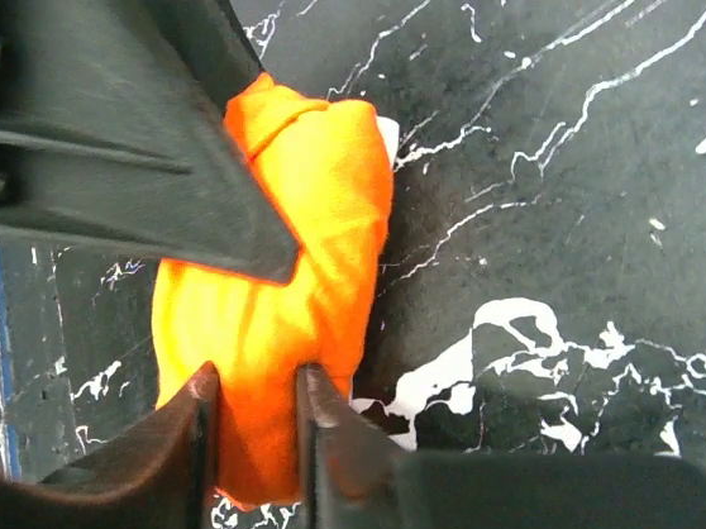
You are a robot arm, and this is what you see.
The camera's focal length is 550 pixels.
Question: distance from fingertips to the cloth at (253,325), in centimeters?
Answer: The fingertips are 1.9 centimeters from the cloth at (253,325).

